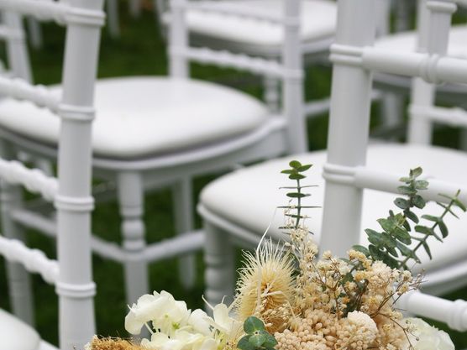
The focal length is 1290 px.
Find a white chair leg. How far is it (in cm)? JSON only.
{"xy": [133, 232], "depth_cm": 218.6}
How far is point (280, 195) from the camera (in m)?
1.760
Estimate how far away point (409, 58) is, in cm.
130.6
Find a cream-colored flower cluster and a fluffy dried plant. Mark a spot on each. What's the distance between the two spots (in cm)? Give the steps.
Cream-colored flower cluster: at (181, 328), depth ~ 101.7 cm
Fluffy dried plant: at (266, 285), depth ~ 101.3 cm
Offset across the image ~ 7.5 cm
Depth offset = 101.7 - 101.3 = 0.4 cm
Total distance = sqrt(offset across the image**2 + depth offset**2) = sqrt(7.5**2 + 0.4**2) = 7.5 cm
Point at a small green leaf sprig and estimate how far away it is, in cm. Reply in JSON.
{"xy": [403, 223], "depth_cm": 106.6}
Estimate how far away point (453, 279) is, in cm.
164.8
